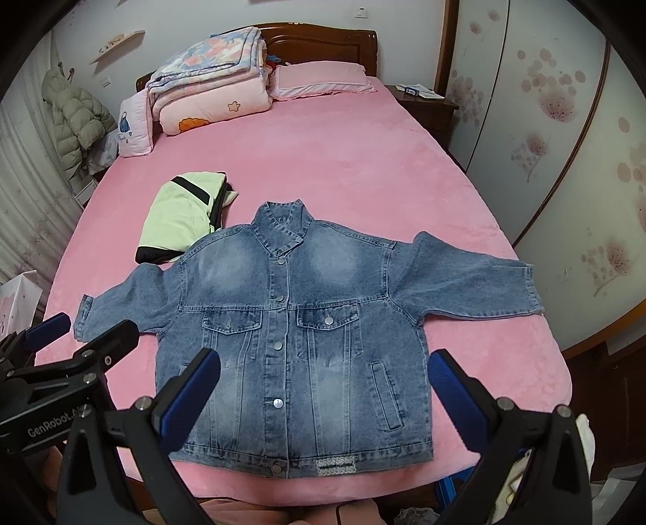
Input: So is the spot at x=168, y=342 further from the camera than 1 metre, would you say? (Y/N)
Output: N
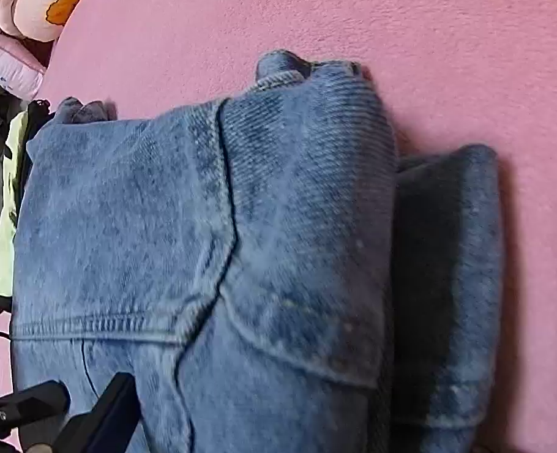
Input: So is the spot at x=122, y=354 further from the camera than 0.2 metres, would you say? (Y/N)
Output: N
